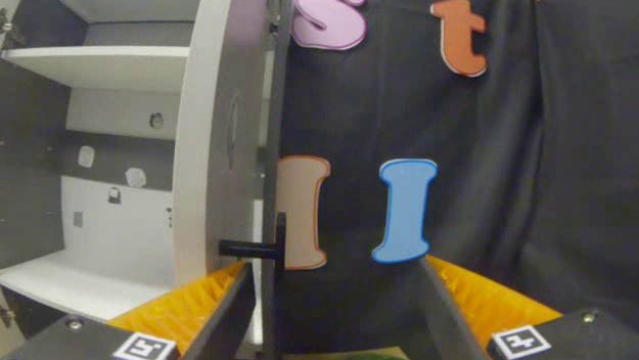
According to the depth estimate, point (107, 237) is 61.4 cm from the camera.
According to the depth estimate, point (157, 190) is 63.2 cm from the camera.
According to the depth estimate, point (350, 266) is 74.3 cm from the camera.
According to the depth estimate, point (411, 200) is 75.6 cm from the camera.
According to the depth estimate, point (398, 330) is 77.7 cm from the camera.
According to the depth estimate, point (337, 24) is 68.7 cm from the camera.
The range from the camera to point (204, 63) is 12.4 cm.
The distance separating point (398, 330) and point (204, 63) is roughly 87.4 cm.
